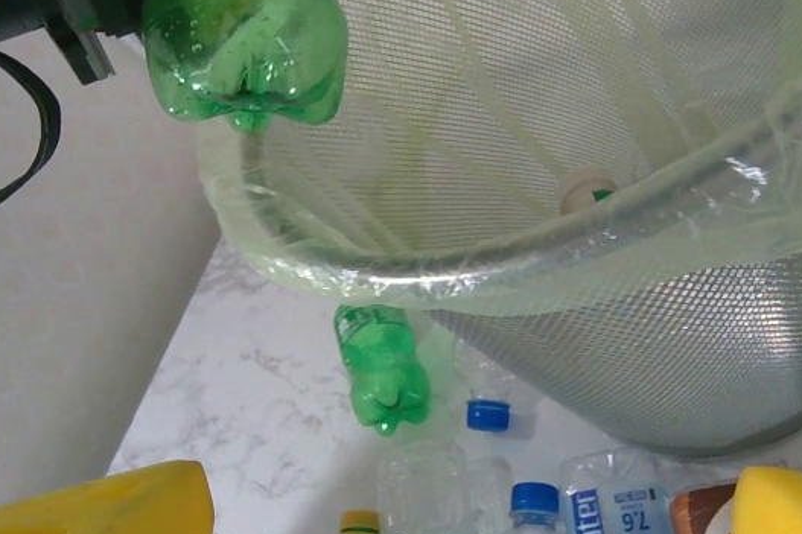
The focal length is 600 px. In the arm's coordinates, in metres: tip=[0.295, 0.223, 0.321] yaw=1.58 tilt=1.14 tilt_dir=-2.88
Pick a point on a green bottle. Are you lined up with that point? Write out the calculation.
Green bottle: pixel (244, 25)
Spot straight below the gripper: below the image
Error right in the image ≈ -0.058 m
Error up in the image ≈ 0.134 m
Image right, in the arm's axes = (cos(yaw), sin(yaw)) = (cos(1.58), sin(1.58)) = (-0.009, 1.000)
Image up, in the arm's axes = (-sin(yaw), cos(yaw)) = (-1.000, -0.009)
Move = error right · image right + error up · image up = -0.058 · (-0.009, 1.000) + 0.134 · (-1.000, -0.009) = (-0.133, -0.059) m
New position = tip + move = (0.295, 0.223) + (-0.133, -0.059) = (0.162, 0.164) m
Length of the move = √((-0.133)² + (-0.059)²) = 0.145 m
Lined up (within 0.02 m)? 0.145 ≥ 0.02, so no
